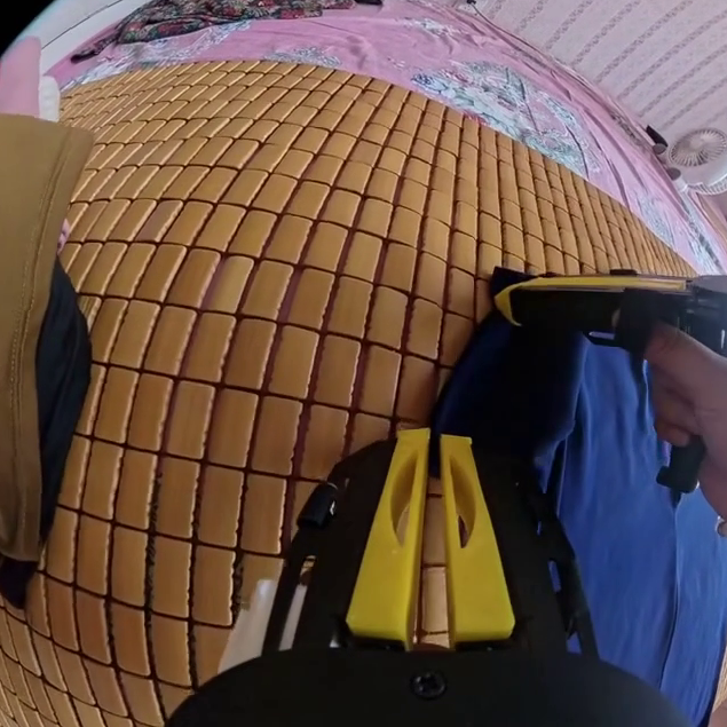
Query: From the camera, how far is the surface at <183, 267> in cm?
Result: 20.2 cm
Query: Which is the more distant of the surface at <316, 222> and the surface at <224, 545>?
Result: the surface at <316, 222>
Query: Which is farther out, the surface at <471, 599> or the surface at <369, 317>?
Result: the surface at <369, 317>
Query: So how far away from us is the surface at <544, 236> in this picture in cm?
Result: 29.8 cm
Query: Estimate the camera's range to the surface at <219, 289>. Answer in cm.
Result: 20.1 cm
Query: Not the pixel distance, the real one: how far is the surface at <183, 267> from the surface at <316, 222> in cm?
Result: 9.6 cm
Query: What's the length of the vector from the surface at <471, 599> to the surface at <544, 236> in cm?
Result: 35.2 cm
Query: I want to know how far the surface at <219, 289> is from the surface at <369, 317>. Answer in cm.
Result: 9.9 cm
